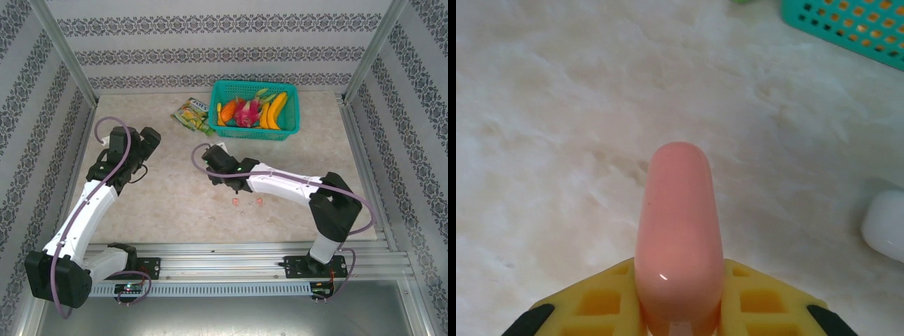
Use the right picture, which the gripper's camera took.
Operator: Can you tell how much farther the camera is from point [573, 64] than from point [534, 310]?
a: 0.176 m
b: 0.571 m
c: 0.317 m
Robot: a
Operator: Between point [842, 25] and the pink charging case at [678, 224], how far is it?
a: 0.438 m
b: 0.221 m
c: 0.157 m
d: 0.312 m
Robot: b
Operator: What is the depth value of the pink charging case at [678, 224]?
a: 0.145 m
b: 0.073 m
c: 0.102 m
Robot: b
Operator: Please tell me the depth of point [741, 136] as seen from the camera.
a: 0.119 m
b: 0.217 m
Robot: b
